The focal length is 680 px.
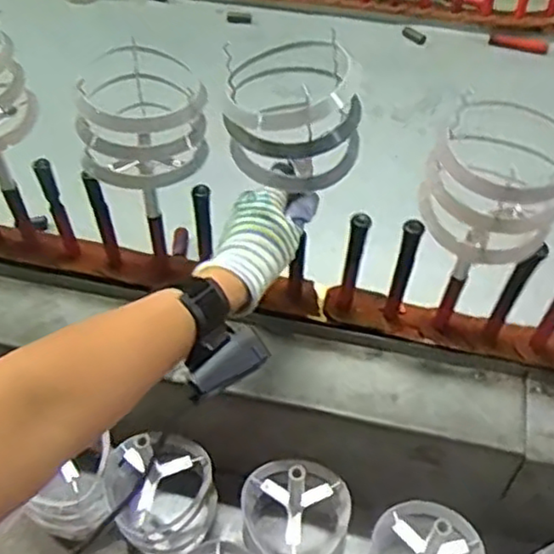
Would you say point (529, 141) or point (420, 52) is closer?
point (529, 141)

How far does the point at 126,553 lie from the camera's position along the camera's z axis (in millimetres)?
793

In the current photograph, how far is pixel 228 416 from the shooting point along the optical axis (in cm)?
73.2

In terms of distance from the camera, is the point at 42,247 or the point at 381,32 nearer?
the point at 42,247

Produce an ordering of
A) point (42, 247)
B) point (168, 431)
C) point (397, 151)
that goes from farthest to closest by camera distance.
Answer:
point (397, 151) → point (42, 247) → point (168, 431)

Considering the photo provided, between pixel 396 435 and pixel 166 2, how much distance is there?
93.7 cm

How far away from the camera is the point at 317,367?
2.405 ft

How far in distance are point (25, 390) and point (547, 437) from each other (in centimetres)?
50.8

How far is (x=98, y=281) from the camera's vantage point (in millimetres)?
794

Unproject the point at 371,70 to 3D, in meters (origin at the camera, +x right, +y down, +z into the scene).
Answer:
(0.153, -0.334, 1.089)

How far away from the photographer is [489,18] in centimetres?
116.1

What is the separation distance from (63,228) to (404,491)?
48.6cm

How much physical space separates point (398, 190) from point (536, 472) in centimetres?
49.9

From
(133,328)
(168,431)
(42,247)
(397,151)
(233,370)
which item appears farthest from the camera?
(397,151)

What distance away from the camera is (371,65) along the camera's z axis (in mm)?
1101

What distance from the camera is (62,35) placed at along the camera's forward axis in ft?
4.161

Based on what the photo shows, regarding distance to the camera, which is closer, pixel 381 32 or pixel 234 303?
pixel 234 303

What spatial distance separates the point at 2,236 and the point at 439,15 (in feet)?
2.644

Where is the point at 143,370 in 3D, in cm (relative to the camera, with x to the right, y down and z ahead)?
(-9.2, 6.5, 46.7)

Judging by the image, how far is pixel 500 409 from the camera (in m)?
0.693

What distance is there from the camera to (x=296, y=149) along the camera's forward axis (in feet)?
1.754

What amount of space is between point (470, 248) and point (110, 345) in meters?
0.304

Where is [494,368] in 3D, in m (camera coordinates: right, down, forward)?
(0.231, 0.097, 0.717)
